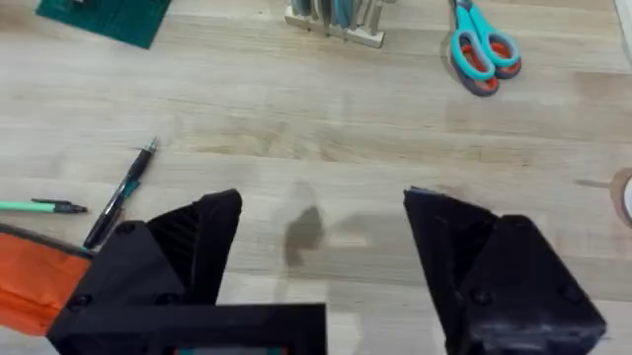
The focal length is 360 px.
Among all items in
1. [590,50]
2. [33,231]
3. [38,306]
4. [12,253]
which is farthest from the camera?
[590,50]

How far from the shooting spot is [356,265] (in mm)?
406

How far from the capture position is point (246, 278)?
40.5 centimetres

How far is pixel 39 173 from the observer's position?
43.1cm

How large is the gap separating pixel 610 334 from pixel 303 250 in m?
0.34

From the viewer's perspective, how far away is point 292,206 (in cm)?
42.0

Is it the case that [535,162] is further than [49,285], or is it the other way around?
[535,162]

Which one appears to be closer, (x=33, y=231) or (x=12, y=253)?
(x=12, y=253)

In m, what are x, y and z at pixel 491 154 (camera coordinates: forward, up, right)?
(0.429, 0.021, 0.203)

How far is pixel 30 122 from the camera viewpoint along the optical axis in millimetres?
444

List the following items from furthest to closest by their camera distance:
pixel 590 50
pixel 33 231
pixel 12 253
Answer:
pixel 590 50 > pixel 33 231 > pixel 12 253

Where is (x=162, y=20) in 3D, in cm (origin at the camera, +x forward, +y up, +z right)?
(46.9, 19.8, -20.5)

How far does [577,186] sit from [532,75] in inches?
5.71

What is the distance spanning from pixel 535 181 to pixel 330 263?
0.26 metres

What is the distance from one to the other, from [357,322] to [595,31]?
0.47m

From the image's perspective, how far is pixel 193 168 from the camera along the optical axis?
43.0 centimetres

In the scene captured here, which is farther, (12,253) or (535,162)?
(535,162)

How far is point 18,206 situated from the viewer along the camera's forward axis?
41.6 centimetres

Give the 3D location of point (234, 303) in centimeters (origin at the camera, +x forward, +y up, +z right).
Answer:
(40.1, -14.6, -9.5)

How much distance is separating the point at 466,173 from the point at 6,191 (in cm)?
54.4

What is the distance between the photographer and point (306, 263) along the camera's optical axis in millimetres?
407

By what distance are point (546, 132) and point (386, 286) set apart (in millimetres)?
267

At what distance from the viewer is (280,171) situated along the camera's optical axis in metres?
0.43
